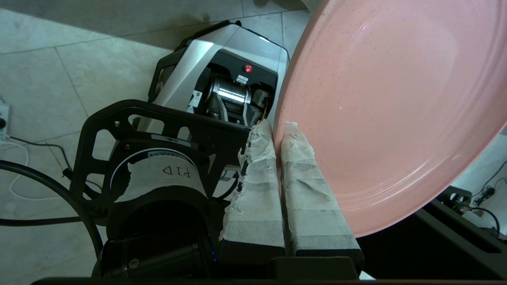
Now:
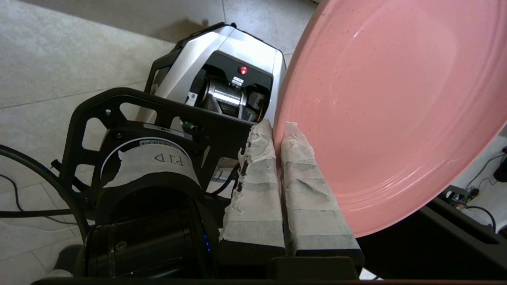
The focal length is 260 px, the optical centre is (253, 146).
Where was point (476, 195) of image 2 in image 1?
[492, 194]
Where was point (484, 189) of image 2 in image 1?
[499, 188]
